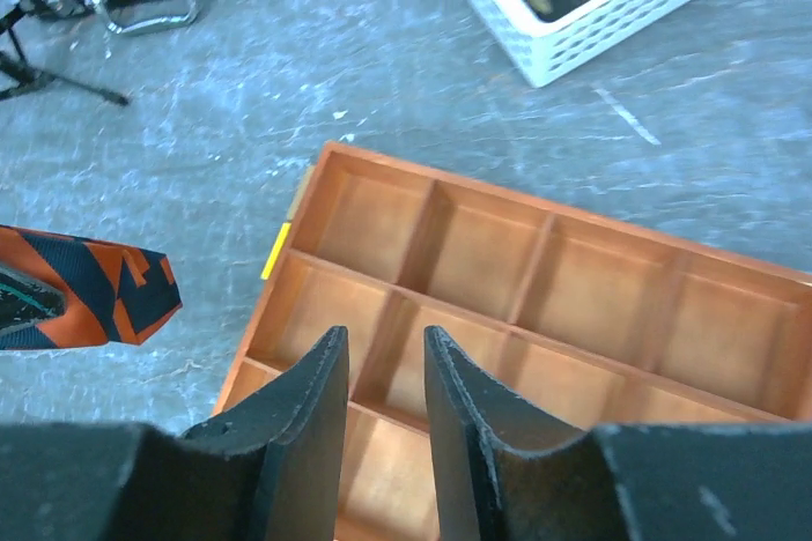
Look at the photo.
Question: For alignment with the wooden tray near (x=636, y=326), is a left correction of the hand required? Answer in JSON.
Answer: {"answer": false}

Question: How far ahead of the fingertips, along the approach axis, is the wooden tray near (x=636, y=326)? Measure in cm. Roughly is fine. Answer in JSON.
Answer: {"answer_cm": 11}

